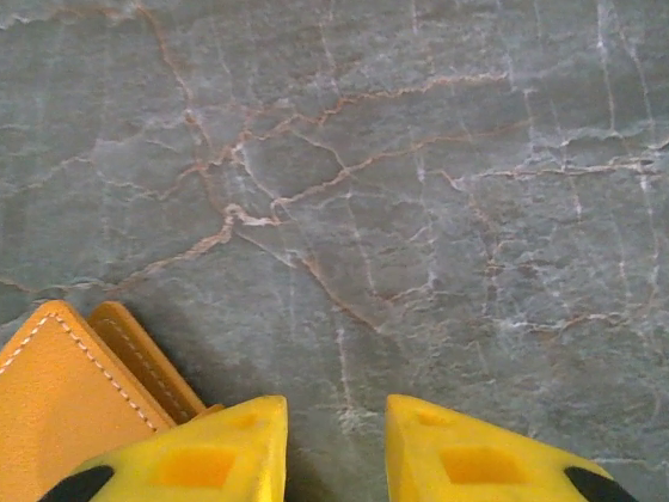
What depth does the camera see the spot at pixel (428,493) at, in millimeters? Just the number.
59
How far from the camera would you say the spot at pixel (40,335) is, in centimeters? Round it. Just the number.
10
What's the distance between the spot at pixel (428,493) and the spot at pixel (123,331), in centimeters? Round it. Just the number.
8
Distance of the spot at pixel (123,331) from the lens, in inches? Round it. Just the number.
4
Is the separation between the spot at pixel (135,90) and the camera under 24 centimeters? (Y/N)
Y
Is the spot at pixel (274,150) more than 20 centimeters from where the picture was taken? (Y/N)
N
